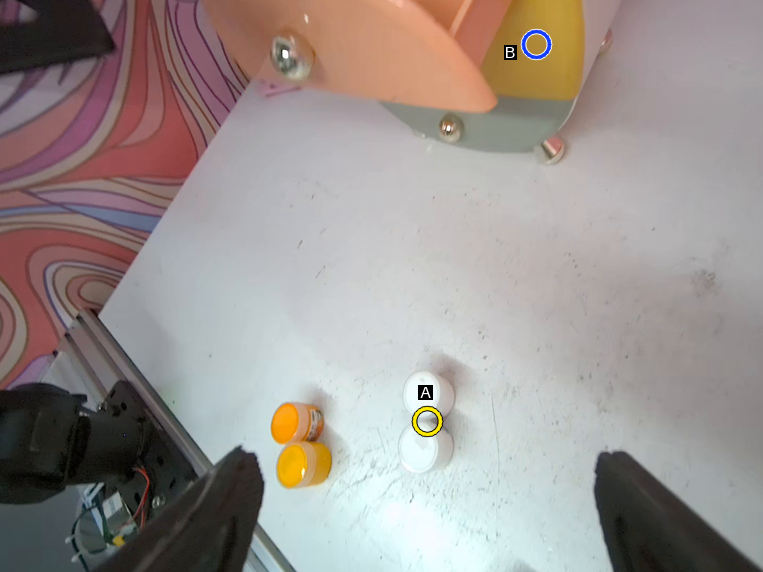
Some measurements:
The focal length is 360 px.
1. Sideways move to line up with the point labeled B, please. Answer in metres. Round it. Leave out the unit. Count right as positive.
0.06
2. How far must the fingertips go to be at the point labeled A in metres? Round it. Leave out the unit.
0.20
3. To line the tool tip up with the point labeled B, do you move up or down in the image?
up
